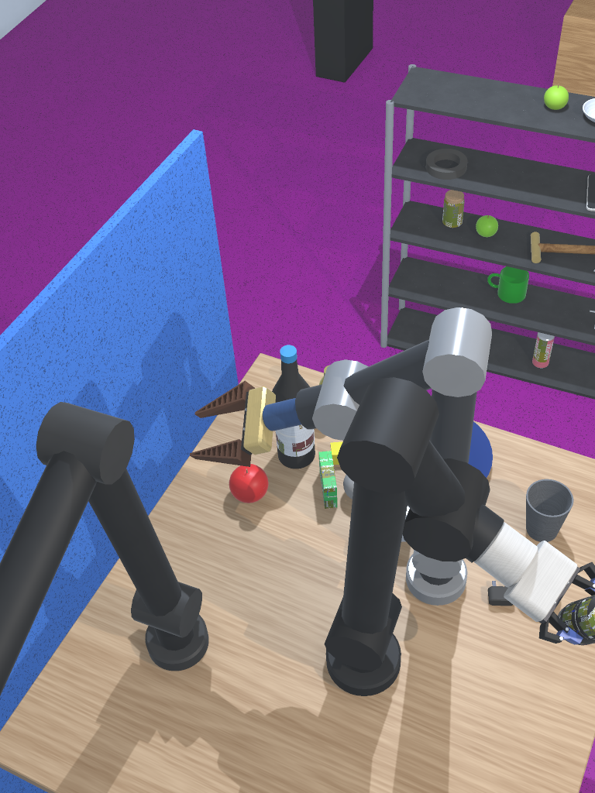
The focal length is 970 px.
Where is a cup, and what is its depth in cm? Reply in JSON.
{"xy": [547, 503], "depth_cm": 181.1}
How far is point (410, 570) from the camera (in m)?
1.737
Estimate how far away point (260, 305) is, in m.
3.433
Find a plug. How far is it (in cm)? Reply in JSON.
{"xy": [497, 595], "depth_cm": 171.0}
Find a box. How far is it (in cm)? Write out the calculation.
Position in the image: (328, 479)
Opposite edges: (324, 452), (332, 507)
Size in the image = √((332 - 324)² + (507 - 452)²) = 56 px
True size ≈ 10.7 cm
Depth = focal length · true size / size in the image = 970 · 10.7 / 56 = 185.3 cm
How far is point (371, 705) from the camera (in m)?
1.610
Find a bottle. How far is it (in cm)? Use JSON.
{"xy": [295, 438], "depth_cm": 187.1}
